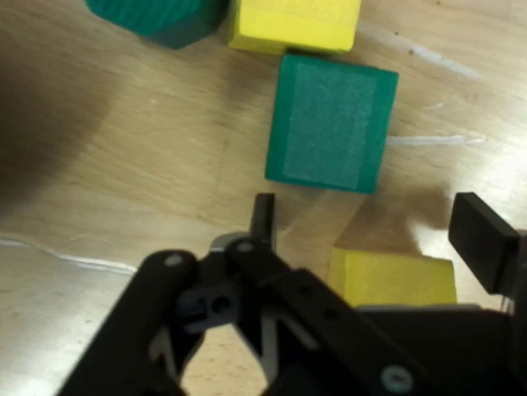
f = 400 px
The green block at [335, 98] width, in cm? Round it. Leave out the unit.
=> 4
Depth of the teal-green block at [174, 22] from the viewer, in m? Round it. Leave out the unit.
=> 0.11
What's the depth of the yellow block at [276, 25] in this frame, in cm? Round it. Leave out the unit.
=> 11
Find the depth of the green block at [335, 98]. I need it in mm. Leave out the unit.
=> 126
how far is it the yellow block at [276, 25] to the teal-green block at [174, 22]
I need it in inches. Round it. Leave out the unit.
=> 1
